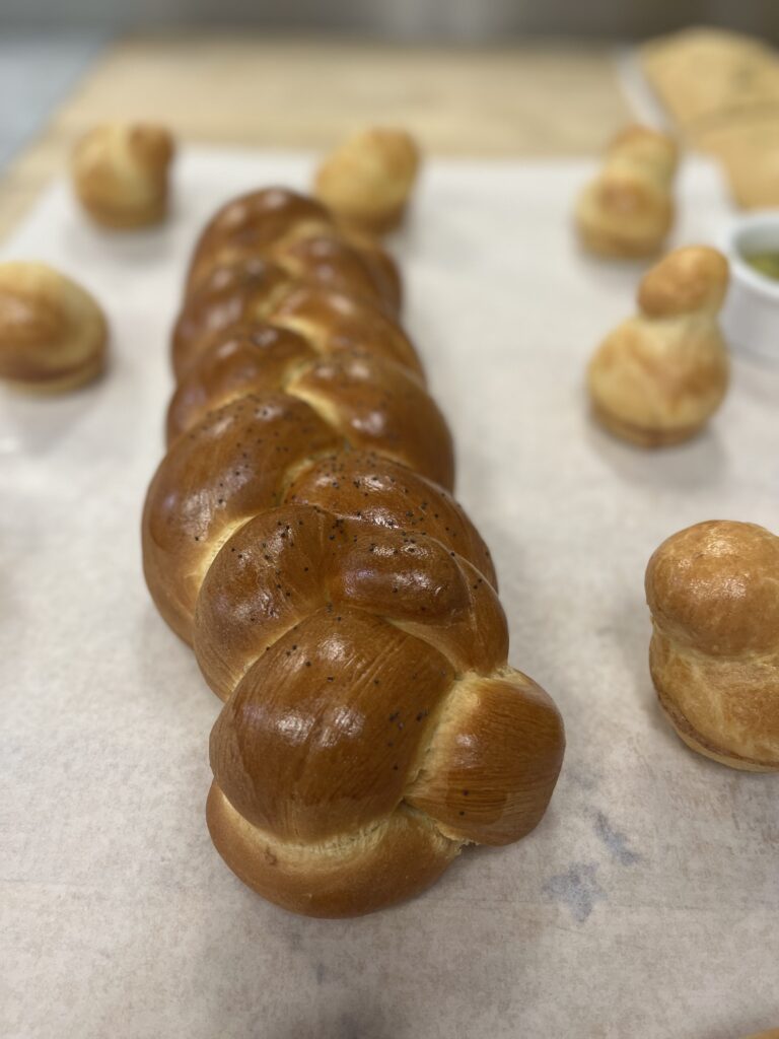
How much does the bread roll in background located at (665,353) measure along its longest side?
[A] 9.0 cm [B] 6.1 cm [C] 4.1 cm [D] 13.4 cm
A
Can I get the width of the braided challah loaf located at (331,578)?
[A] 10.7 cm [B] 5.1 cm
A
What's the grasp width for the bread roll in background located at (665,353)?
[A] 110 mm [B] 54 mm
B
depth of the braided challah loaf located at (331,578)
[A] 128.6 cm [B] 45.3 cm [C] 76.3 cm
B
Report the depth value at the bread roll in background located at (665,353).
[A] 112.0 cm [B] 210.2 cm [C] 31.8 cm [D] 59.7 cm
D
